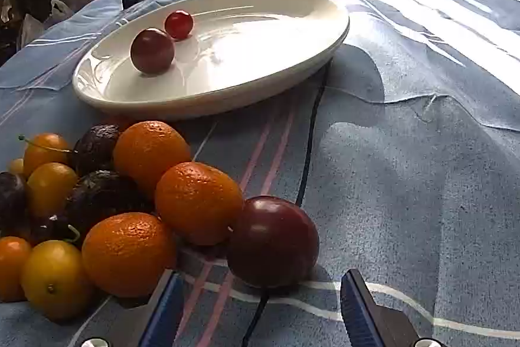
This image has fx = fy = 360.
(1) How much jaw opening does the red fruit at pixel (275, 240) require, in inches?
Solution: 1.4 in
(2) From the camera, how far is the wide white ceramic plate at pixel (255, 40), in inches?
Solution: 13.2 in
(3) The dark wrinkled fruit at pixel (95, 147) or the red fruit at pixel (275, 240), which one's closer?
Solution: the red fruit
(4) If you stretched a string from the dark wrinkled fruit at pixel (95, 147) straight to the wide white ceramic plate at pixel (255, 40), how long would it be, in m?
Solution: 0.205 m
